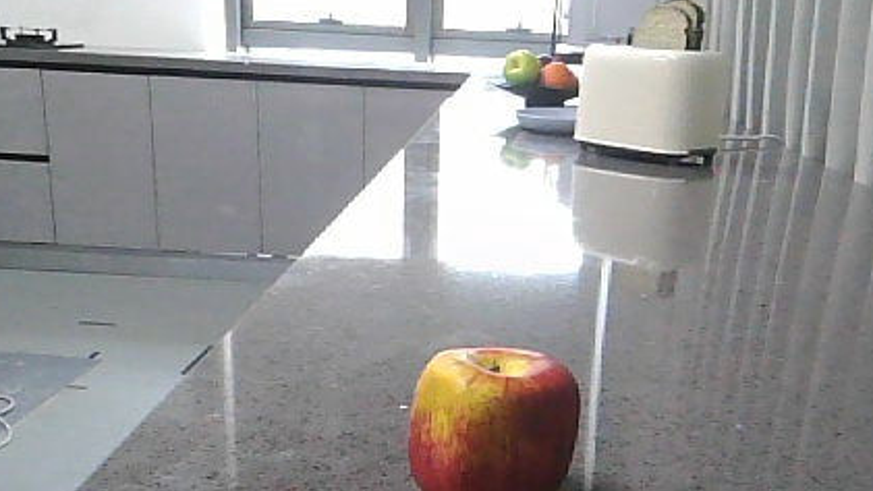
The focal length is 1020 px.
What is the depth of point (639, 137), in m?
1.65
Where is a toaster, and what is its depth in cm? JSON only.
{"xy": [648, 98], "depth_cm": 162.5}
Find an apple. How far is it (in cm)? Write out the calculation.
Pixel: (494, 431)
Edges: (409, 432), (577, 432)
Apparent size = 577 - 409 = 168 px
Physical size ~ 7.1 cm
Distance = focal length * physical size / apparent size = 1020 * 7.1 / 168 = 43.1 cm
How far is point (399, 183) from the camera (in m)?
1.33
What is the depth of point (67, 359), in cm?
327.0
